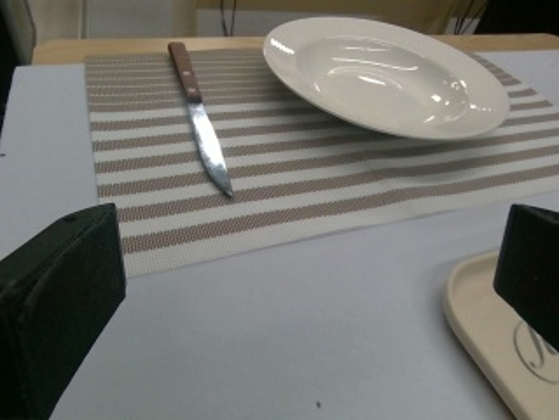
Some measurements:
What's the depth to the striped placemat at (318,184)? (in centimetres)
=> 26.1 centimeters
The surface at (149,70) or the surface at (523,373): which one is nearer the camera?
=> The surface at (523,373)
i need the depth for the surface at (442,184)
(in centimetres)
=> 28.3 centimeters
